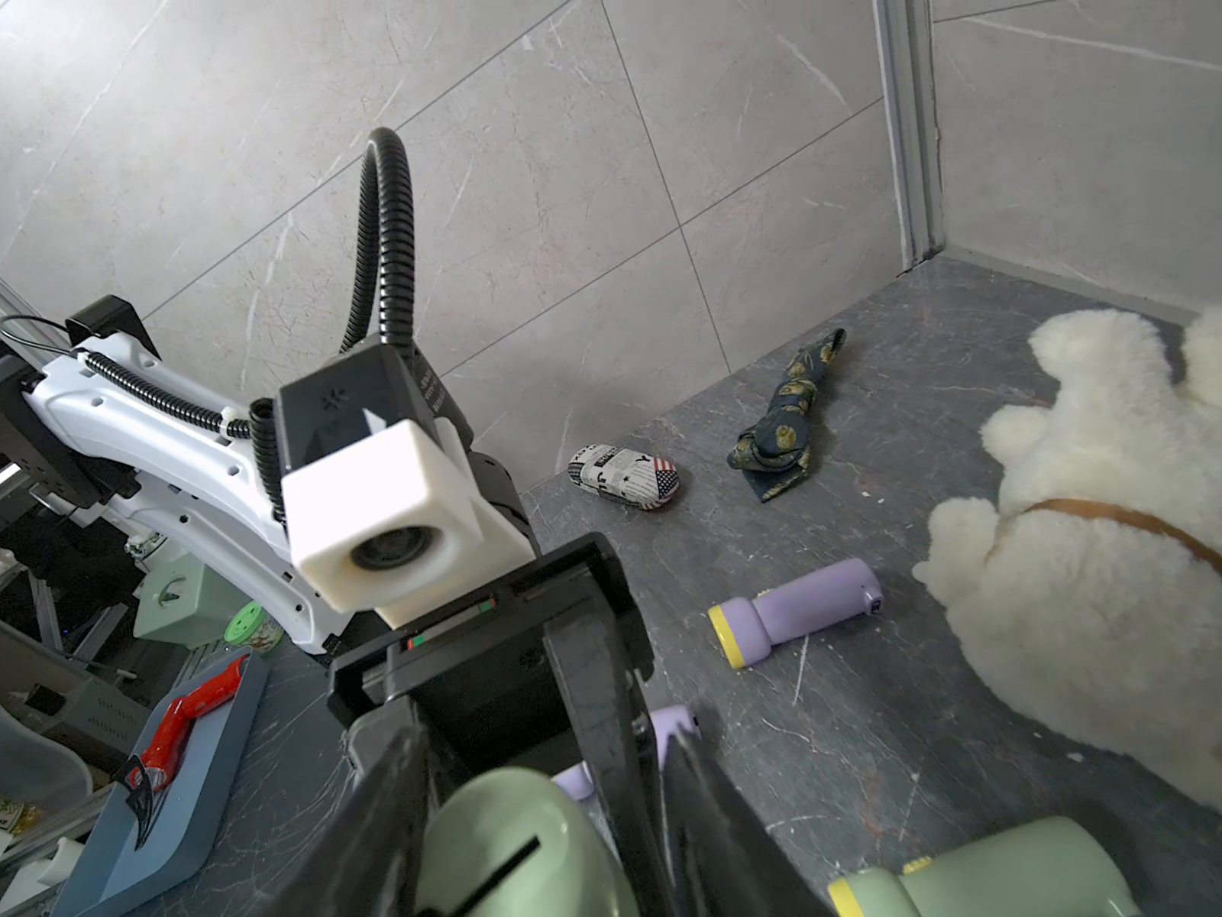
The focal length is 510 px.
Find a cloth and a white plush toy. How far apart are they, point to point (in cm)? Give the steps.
Cloth: pixel (771, 453), depth ≈ 50.9 cm
White plush toy: pixel (1091, 590), depth ≈ 24.7 cm
Difference across the image ≈ 7.8 cm
Depth difference = 50.9 - 24.7 = 26.2 cm
Distance = sqrt(difference across the image^2 + depth difference^2) = sqrt(7.8^2 + 26.2^2) = 27.3 cm
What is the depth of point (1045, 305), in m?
0.499
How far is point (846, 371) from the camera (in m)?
0.575
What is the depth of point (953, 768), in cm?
30.2
